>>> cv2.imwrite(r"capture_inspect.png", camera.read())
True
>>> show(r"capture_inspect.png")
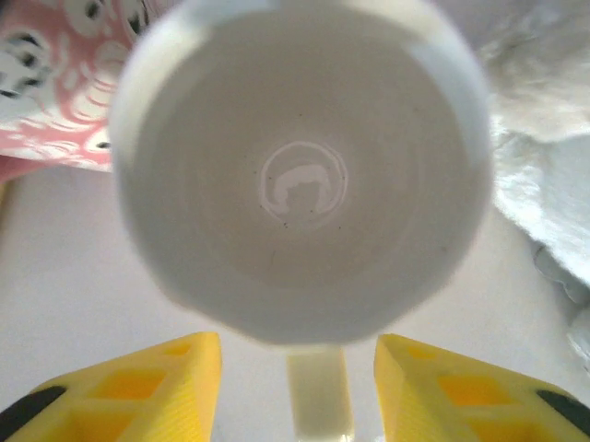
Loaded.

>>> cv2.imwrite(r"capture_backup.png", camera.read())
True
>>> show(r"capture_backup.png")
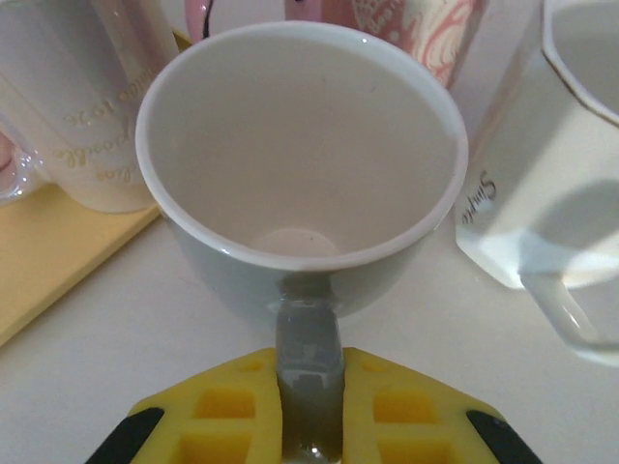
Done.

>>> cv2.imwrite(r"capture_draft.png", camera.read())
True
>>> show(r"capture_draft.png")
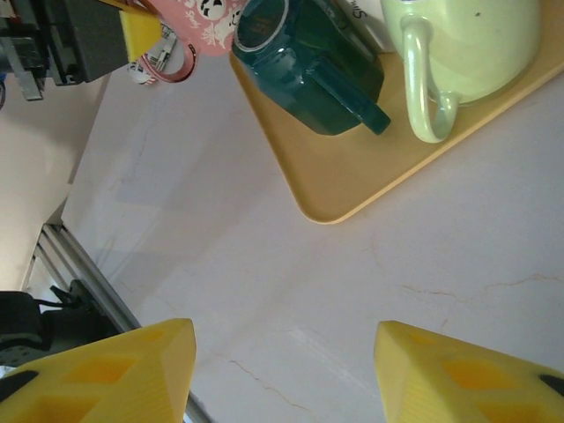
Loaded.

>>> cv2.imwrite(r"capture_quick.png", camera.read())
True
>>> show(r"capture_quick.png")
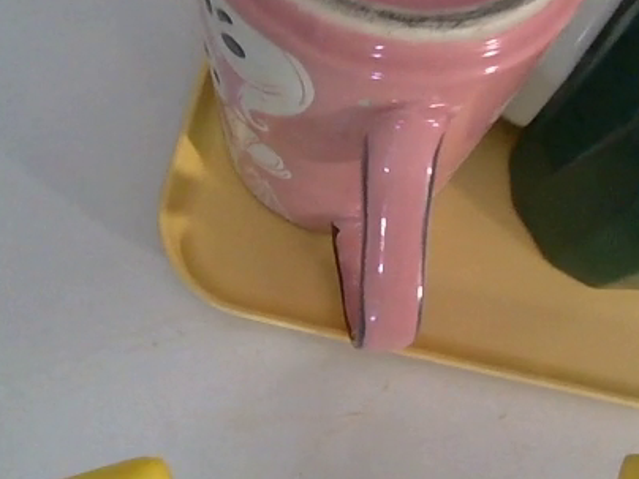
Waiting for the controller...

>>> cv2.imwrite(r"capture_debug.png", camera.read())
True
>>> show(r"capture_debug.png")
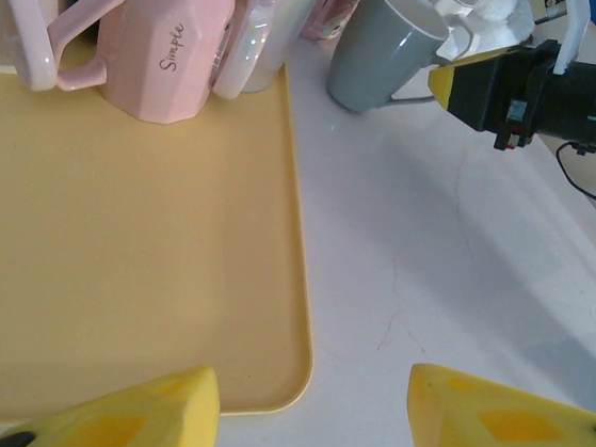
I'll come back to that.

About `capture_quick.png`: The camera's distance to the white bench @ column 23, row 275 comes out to 21.4 cm.
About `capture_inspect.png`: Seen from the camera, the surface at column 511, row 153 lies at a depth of 14.4 cm.
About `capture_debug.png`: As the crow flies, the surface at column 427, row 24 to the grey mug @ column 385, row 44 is 5.2 cm.
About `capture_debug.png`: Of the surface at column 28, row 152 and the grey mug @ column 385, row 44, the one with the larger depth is the grey mug @ column 385, row 44.
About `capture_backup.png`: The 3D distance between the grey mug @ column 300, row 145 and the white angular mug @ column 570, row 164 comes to 8.3 cm.
